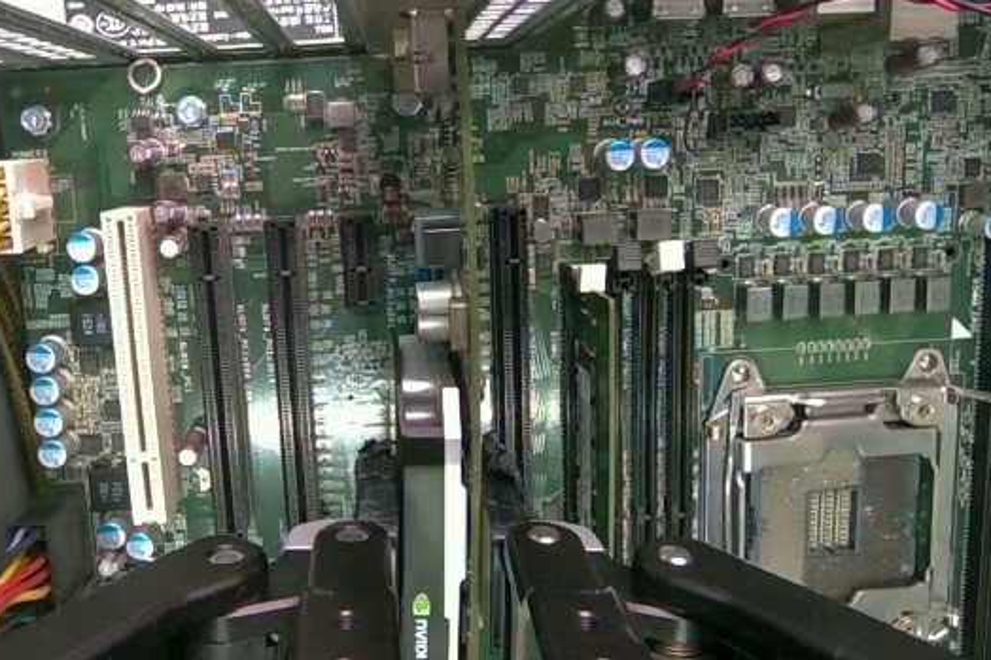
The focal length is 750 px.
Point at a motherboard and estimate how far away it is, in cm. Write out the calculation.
Location: (732, 275)
Edges: (26, 300), (979, 335)
Apparent span = √((979 − 26)² + (335 − 300)²) = 954 px
Actual span ≈ 27.4 cm
Distance = focal length × actual span / apparent span = 750 × 27.4 / 954 = 21.5 cm
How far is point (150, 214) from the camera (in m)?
0.198
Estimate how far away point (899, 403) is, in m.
0.214
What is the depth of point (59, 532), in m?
0.196
